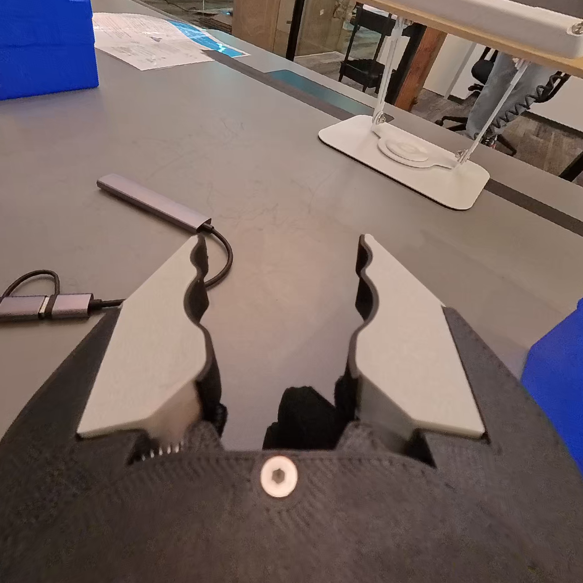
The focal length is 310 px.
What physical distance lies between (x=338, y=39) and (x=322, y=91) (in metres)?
4.17

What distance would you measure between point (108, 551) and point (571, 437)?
17.7cm

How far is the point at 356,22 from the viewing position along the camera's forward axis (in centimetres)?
165.2

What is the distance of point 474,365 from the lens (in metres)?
0.08

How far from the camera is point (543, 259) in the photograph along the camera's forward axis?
33.7 cm

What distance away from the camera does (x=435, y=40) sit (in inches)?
80.71

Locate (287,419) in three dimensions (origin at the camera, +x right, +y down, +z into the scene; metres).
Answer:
(-0.003, 0.069, 0.179)

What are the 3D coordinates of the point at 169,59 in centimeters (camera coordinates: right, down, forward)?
(-21.6, -41.1, 49.7)

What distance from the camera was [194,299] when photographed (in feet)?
0.32

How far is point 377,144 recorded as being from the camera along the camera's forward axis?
426mm

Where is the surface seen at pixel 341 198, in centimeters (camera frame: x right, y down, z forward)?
(5.4, -10.6, 33.3)

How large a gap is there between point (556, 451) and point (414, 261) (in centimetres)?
24.6

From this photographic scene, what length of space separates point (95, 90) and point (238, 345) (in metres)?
0.41

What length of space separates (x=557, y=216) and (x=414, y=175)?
0.654ft

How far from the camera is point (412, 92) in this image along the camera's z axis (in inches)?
91.03

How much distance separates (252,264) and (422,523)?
0.692 feet

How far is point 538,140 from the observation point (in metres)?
2.97

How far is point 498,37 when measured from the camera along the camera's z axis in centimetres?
27.9
